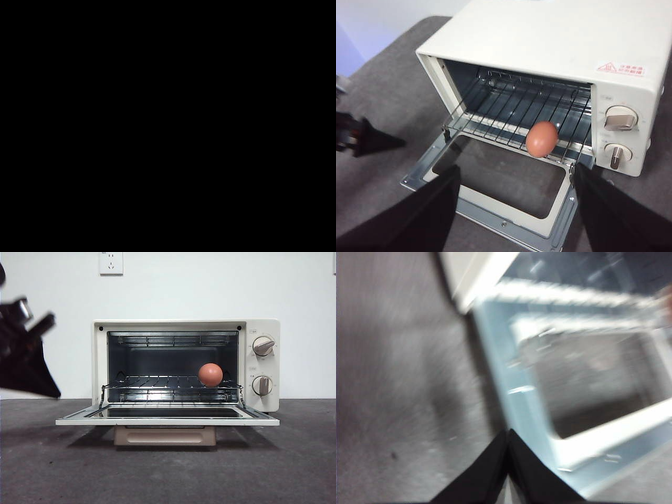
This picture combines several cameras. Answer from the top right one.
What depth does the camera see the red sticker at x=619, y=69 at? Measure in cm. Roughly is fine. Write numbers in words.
Thirty-one centimetres.
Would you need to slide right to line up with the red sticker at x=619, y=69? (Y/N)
Y.
